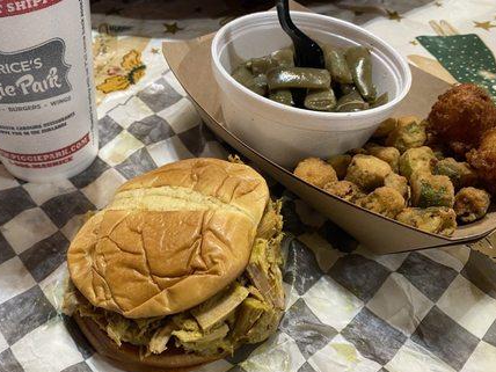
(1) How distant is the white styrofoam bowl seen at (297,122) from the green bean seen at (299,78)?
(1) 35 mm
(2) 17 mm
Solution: 1
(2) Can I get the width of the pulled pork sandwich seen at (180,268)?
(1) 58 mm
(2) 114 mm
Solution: 2
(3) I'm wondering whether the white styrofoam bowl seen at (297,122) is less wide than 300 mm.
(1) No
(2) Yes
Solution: 2
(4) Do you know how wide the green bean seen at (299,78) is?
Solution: 12 mm
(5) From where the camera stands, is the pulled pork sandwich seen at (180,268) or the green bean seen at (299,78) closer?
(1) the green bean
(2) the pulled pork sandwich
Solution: 2
